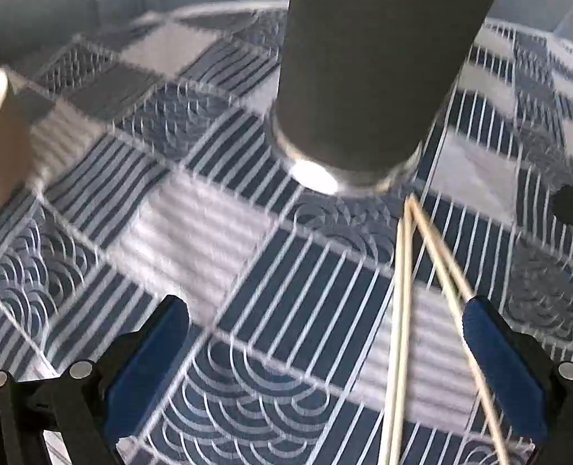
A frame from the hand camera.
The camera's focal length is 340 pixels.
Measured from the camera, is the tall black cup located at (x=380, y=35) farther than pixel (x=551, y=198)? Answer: No.
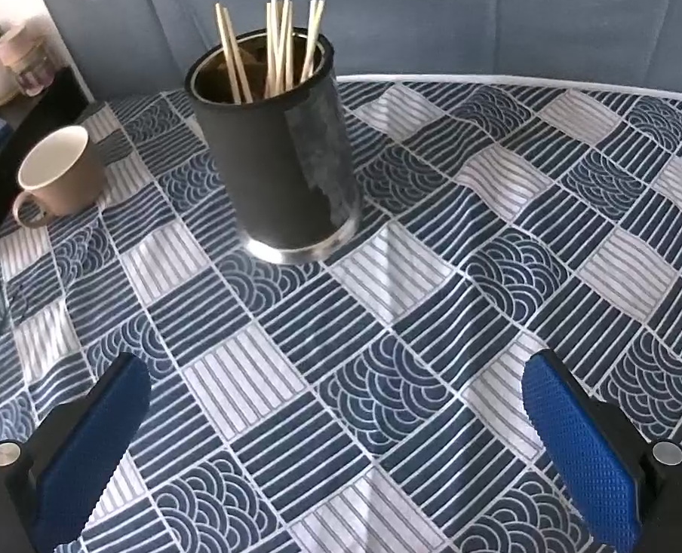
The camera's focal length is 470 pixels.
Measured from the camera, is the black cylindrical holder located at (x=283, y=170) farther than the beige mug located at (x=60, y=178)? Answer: No.
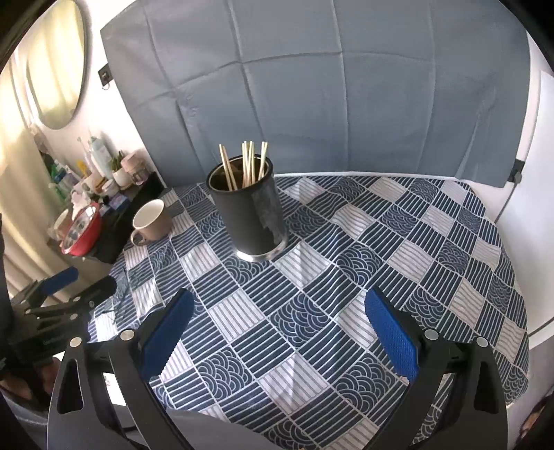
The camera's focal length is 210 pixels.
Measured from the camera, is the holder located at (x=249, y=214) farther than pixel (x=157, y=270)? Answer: No.
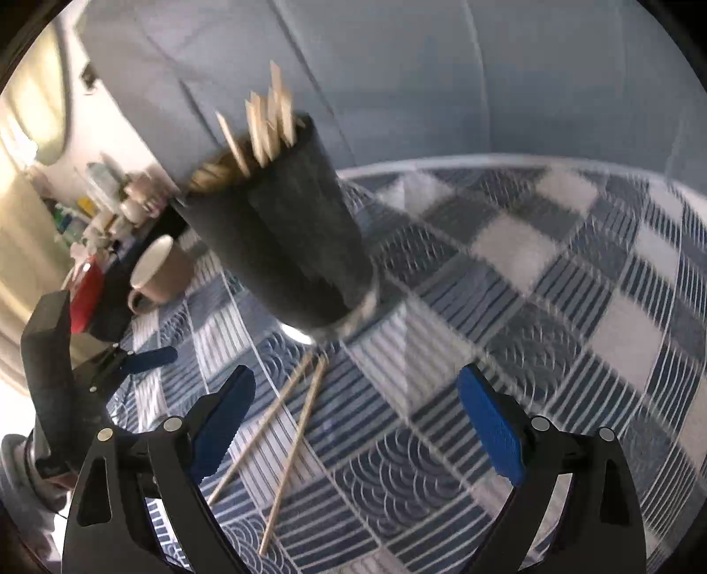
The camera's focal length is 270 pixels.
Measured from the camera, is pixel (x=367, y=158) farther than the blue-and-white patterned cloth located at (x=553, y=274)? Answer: Yes.
